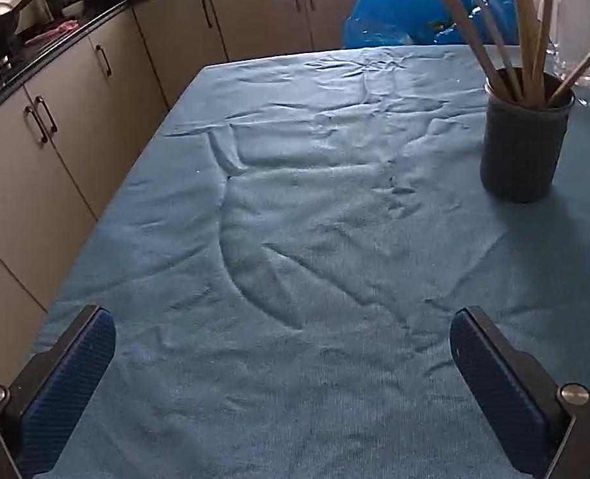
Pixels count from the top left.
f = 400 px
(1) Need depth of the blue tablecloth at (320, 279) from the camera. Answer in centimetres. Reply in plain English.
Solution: The distance from the camera to the blue tablecloth at (320, 279) is 30.6 cm.
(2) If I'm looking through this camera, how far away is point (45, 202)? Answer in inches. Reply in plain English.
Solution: In camera coordinates, point (45, 202) has a depth of 39.0 in.
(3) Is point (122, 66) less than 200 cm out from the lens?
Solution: yes
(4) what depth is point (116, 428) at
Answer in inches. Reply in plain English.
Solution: The camera is separated from point (116, 428) by 9.2 in.
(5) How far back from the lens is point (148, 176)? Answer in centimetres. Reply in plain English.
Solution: Along the camera's viewing axis, point (148, 176) is 43.8 cm out.
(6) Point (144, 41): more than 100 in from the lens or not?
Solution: no
